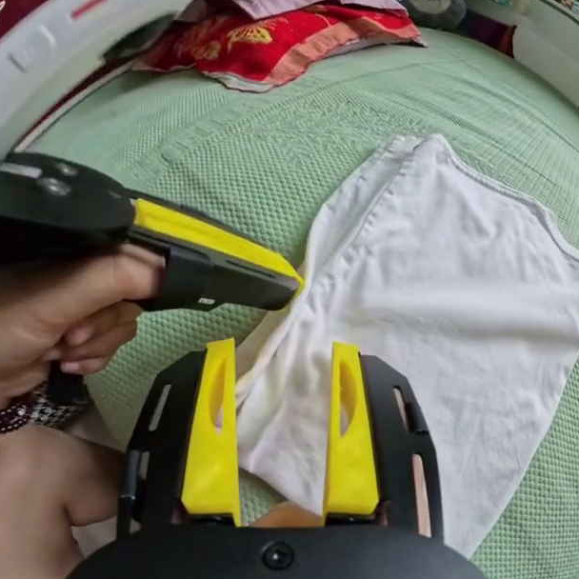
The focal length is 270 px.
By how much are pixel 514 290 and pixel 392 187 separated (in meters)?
0.156

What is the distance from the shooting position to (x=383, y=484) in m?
0.054

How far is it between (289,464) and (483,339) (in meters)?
0.196

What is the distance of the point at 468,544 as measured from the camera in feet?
0.397

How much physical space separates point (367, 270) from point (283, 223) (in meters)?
0.089

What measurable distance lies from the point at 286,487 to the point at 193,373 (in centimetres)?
14.4

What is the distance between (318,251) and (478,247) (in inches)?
6.38

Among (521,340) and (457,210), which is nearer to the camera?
(521,340)

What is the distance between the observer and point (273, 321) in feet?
0.684

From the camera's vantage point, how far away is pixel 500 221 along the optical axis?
244mm

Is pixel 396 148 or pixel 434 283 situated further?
pixel 396 148

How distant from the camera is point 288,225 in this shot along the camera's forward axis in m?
0.252

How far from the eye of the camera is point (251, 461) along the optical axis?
6.85 inches

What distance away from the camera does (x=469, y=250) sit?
229 millimetres

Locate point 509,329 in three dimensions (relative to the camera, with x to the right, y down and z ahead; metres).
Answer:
(0.202, 0.025, 0.196)

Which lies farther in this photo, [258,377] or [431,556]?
[258,377]

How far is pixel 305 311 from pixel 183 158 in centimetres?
27.0

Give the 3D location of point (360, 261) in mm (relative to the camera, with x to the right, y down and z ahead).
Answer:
(61, -26, 231)

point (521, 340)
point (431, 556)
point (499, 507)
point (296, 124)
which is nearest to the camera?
point (431, 556)

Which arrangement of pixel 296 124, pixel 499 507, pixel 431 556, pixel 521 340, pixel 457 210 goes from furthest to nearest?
pixel 296 124
pixel 457 210
pixel 521 340
pixel 499 507
pixel 431 556

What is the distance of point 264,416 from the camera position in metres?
0.187

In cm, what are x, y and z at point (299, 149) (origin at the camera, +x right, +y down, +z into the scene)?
(1.2, -16.9, 30.5)

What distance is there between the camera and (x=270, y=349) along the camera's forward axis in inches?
7.54
